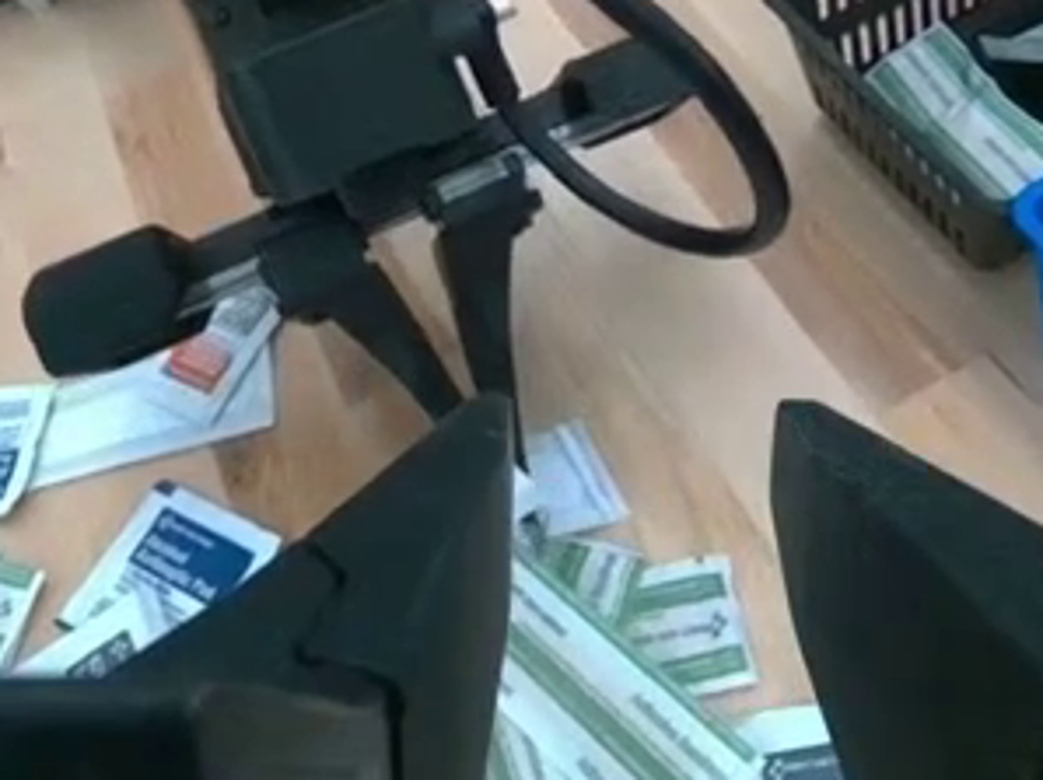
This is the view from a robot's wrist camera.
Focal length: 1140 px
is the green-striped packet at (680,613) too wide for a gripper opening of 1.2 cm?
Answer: yep
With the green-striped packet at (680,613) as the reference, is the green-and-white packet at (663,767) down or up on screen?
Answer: down
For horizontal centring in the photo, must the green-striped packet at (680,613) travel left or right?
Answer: left
